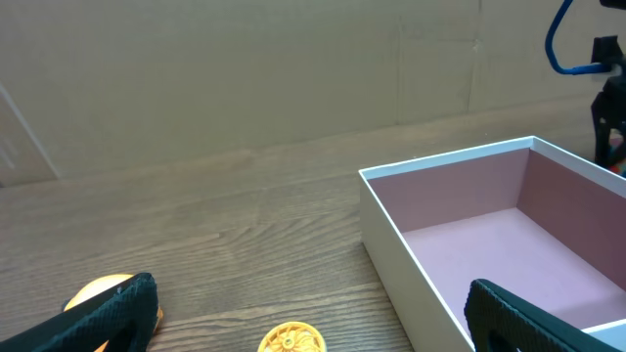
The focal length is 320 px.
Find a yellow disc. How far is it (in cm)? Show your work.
Location: (294, 336)
Endpoints: (265, 336), (322, 336)
Size in pixels = 322 − 265 = 57 px
Real size ≈ 4.3 cm
Depth = focal length × real size / size in pixels = 320 × 4.3 / 57 = 24.1 cm
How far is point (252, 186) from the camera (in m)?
0.490
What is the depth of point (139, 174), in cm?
57.6
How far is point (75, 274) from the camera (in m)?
0.365
